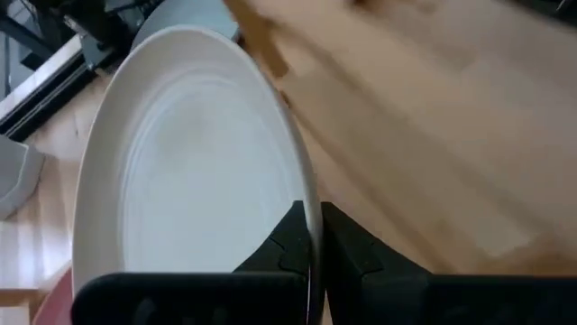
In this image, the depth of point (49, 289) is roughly 34.9 cm.
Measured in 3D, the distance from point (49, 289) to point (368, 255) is 44.0 cm.
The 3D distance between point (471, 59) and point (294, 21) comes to 20.8 cm.
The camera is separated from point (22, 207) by 43.3 cm.
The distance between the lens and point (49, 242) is 38.2 cm.
